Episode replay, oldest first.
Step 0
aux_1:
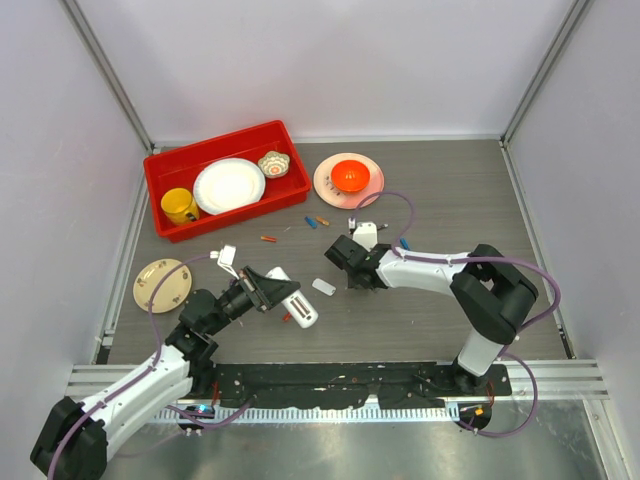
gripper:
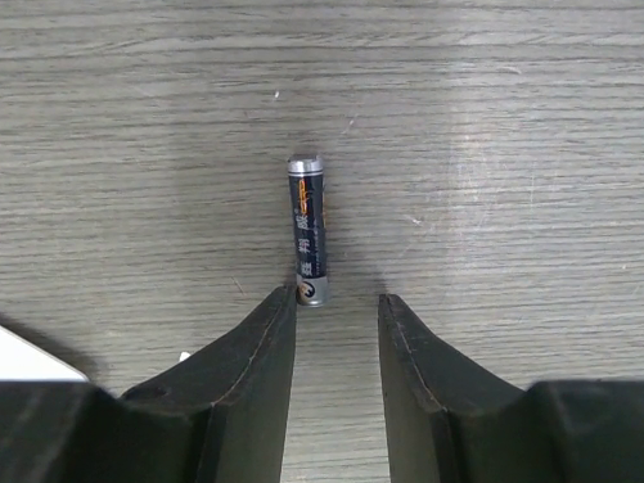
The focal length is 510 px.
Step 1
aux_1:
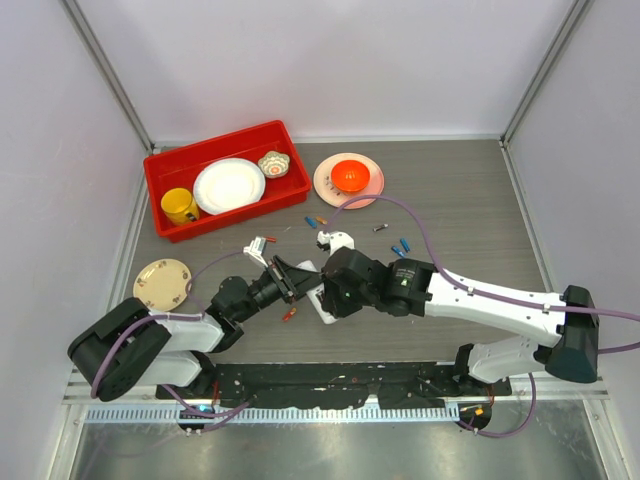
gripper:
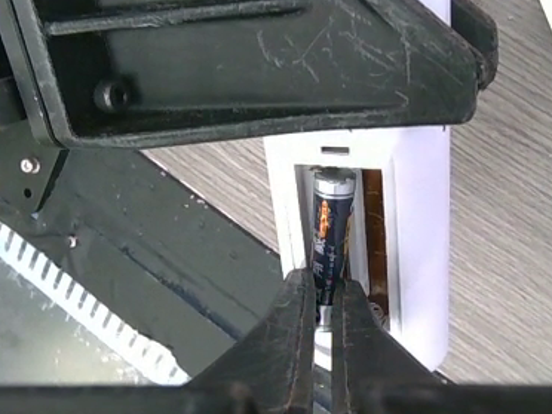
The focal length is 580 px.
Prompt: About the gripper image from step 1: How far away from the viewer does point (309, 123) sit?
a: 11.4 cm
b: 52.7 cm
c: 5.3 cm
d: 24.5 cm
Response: a

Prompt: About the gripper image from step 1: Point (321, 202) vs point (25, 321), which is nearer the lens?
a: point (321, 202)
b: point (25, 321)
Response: a

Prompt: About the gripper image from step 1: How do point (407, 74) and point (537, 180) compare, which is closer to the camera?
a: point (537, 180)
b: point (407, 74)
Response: b

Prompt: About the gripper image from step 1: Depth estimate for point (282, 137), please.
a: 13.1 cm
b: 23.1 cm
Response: a

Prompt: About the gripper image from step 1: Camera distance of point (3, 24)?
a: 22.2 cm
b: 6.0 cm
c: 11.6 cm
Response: c

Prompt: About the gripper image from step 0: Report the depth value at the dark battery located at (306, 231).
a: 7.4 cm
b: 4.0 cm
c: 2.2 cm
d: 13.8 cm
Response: d

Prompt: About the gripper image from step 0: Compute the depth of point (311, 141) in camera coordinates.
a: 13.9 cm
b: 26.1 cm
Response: a

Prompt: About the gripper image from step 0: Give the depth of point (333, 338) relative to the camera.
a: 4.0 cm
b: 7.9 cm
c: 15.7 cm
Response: c

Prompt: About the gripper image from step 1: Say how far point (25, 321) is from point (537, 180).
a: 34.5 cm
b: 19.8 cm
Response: a

